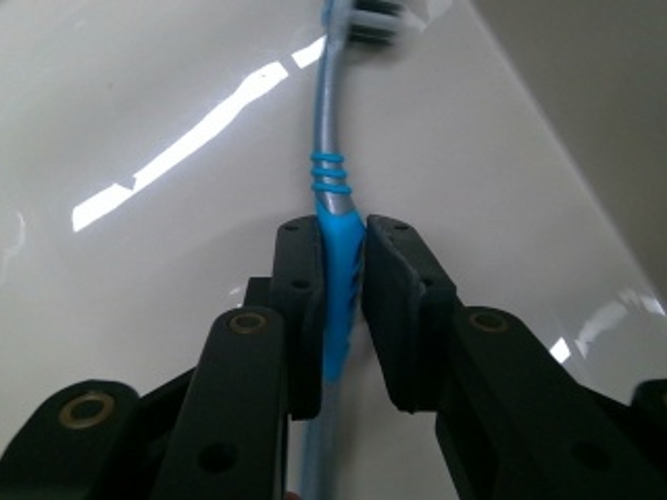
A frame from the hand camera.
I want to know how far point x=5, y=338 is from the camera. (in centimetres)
Estimated at 12.3 centimetres.
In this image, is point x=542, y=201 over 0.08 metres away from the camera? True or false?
true
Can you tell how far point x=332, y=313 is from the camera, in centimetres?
Estimated at 9.8 centimetres.
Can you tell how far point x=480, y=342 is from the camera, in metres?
Around 0.068 metres.
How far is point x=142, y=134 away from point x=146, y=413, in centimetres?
approx 8.3 centimetres
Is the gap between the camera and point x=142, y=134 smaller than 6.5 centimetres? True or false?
false
